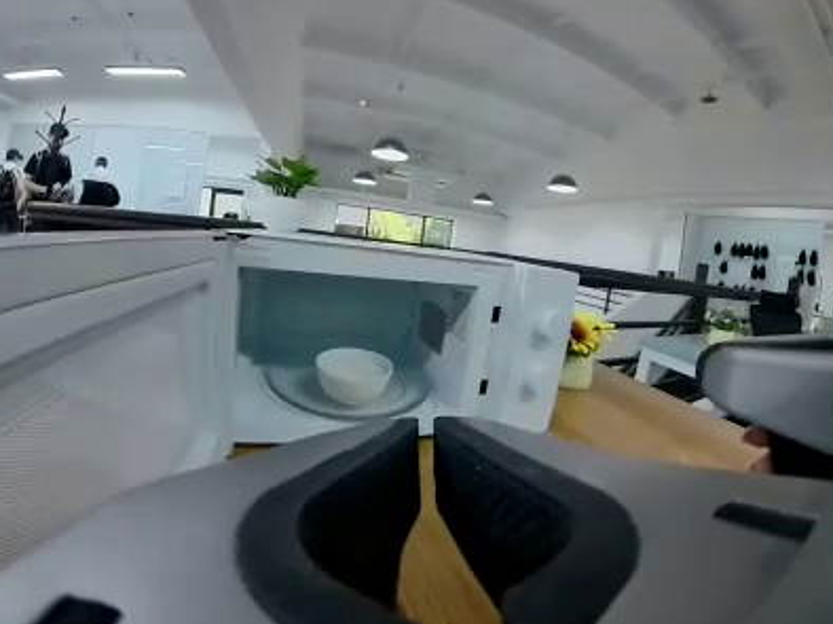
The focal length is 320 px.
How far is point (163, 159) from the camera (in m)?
3.58
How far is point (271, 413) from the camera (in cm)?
34.7
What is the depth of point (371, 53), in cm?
368.0
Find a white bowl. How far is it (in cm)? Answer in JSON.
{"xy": [354, 377], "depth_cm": 37.5}
